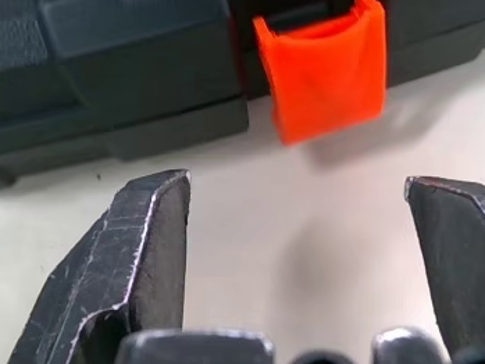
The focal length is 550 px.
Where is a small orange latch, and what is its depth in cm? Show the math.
Location: (321, 65)
Edges: (267, 81), (387, 48)
Apparent size = √((387 - 267)² + (81 - 48)²) = 124 px
Physical size ≈ 2.8 cm
Distance = focal length × physical size / apparent size = 550 × 2.8 / 124 = 12.4 cm
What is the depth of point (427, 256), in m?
0.104
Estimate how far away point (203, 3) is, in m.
0.111
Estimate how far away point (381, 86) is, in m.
0.130
